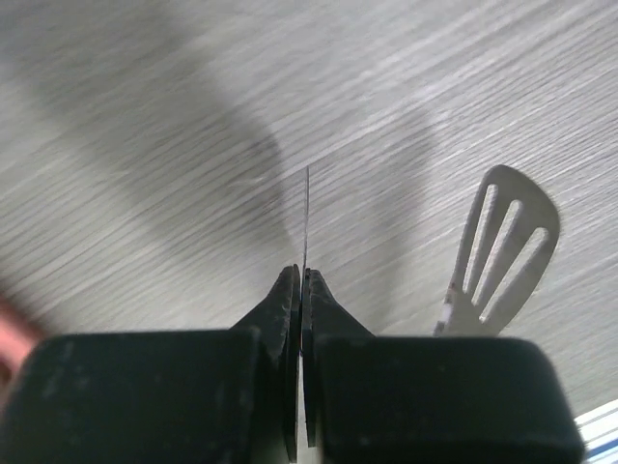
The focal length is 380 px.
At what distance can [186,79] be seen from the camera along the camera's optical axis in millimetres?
129

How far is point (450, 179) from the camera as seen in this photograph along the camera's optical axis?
0.166 m

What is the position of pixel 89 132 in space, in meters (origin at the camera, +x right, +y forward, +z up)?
(-0.077, 0.131, 0.035)

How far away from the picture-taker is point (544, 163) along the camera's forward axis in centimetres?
17.0

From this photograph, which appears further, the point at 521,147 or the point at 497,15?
the point at 521,147

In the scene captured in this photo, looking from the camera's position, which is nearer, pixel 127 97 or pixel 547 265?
pixel 127 97

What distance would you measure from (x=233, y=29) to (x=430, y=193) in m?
0.103

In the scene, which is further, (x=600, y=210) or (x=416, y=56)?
(x=600, y=210)

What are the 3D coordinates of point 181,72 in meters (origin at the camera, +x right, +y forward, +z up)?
(-0.044, 0.128, 0.054)

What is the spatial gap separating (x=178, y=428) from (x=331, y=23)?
0.130 m

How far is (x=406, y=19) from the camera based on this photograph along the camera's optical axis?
132 millimetres

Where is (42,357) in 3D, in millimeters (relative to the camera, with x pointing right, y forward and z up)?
(-29, 41, -14)

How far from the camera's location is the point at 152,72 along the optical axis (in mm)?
126

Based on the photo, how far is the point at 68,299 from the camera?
0.526ft

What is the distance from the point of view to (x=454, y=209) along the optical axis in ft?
0.569

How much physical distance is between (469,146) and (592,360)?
0.641 feet

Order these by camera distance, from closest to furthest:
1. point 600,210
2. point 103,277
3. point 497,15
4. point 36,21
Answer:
point 36,21 < point 497,15 < point 103,277 < point 600,210

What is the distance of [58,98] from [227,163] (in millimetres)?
59

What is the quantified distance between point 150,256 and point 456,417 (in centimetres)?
14.6

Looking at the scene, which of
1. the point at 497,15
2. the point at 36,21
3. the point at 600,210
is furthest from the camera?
the point at 600,210

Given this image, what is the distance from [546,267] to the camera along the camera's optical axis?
20.2 cm

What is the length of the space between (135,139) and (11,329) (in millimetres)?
98

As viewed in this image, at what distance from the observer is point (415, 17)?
0.132m
